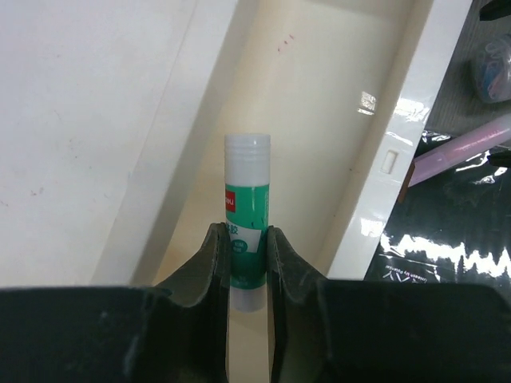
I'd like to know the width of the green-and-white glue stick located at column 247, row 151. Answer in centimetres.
1.7 cm
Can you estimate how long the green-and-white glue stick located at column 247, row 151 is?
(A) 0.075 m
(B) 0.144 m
(A)
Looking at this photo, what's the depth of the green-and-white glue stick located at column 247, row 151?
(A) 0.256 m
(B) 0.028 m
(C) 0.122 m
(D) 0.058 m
(C)
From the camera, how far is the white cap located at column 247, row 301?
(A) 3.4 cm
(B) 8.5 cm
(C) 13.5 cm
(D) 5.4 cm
(C)
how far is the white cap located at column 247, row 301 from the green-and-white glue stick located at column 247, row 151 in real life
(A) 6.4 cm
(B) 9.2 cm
(A)
